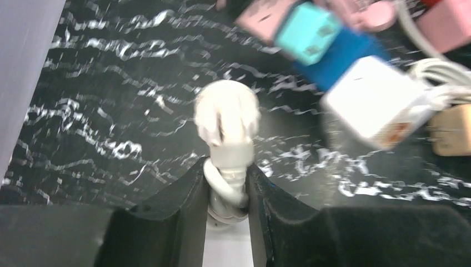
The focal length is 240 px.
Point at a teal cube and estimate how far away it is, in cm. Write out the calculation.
Position in the image: (311, 27)
Edges: (286, 18), (329, 46)
Size in the image = √((329 − 286)² + (46 − 18)²) = 51 px
True size ≈ 4.5 cm
Distance from the camera = focal length × true size ÷ size in the image = 240 × 4.5 ÷ 51 = 21.2 cm
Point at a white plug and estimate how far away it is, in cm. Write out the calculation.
Position in the image: (376, 100)
Edges: (346, 71), (414, 131)
Size in the image = √((414 − 346)² + (131 − 71)²) = 91 px
True size ≈ 7.7 cm
Distance from the camera = focal length × true size ÷ size in the image = 240 × 7.7 ÷ 91 = 20.3 cm
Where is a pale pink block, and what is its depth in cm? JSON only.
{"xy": [444, 25], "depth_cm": 31.1}
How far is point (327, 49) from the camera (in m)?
0.226
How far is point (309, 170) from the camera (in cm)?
32.8
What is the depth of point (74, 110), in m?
0.371
